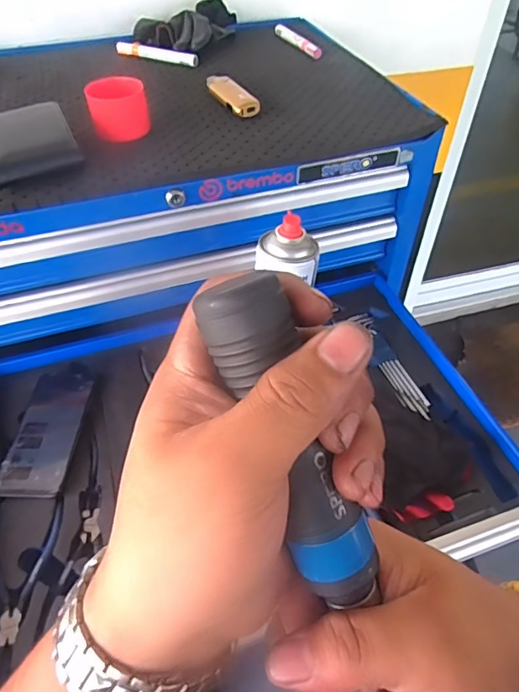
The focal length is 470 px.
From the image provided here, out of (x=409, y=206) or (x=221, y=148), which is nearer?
(x=221, y=148)

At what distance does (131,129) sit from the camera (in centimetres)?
54.7

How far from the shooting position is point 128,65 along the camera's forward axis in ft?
2.312

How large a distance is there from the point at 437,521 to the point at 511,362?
121.0 centimetres

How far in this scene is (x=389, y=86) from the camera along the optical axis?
0.642 meters

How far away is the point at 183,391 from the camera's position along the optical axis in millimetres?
155

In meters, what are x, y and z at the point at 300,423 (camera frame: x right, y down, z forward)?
(0.012, 0.022, 0.135)

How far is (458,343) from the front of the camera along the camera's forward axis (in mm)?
1589

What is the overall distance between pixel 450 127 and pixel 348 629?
1.248 meters

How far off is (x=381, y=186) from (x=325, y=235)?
0.353 ft

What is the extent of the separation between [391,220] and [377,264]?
0.278ft

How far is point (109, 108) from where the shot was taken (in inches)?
21.23

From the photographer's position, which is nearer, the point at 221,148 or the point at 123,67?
the point at 221,148

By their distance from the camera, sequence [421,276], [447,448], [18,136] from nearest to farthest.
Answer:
[18,136] < [447,448] < [421,276]

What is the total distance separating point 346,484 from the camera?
155 mm

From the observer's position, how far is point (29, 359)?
2.159 feet

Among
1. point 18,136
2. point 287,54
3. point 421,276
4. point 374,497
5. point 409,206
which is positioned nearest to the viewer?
point 374,497

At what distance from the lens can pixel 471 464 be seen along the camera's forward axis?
0.525 meters

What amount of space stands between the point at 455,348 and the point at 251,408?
5.214ft

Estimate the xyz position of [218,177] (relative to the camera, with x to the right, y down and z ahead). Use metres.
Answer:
(-0.045, -0.185, 0.522)

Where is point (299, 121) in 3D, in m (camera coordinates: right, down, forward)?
(0.049, -0.277, 0.585)

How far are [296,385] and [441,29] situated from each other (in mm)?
1253
